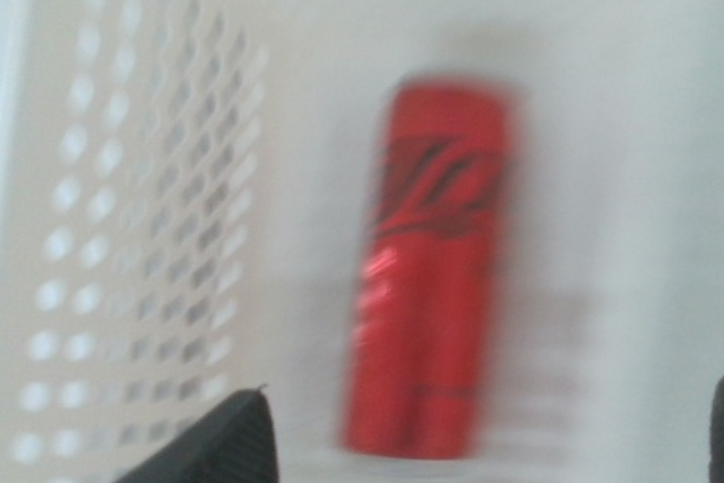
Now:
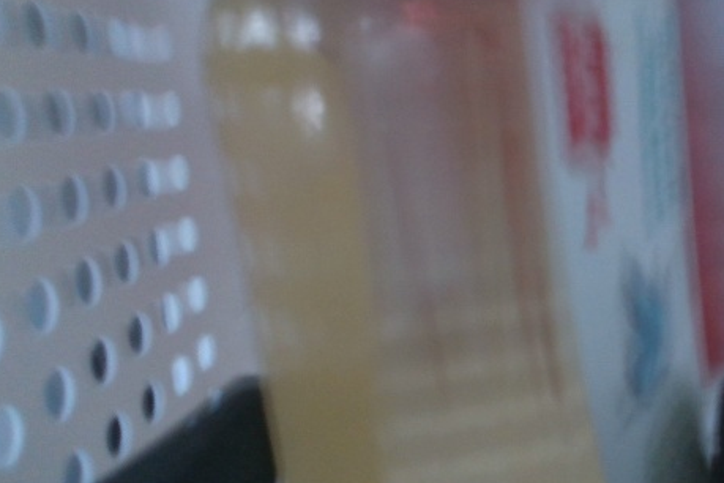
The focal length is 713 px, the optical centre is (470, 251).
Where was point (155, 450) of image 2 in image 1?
on the gripper
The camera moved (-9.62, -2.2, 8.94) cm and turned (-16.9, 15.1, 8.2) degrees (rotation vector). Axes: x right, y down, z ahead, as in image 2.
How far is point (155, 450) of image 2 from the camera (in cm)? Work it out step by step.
In image 1: it moves with the camera, so can't triangulate
Estimated depth ≈ 9.4 cm
